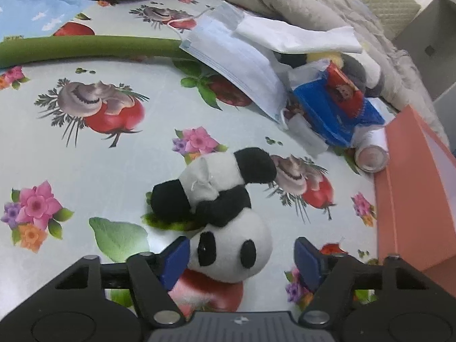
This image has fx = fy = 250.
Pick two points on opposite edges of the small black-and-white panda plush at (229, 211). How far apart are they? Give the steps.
True size ≈ 8.2 cm
Opposite edges: (196, 159), (263, 266)
Apparent size = √((263 − 196)² + (266 − 159)²) = 126 px
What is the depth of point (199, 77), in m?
0.320
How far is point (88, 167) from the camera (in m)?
0.187
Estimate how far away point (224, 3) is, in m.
0.278
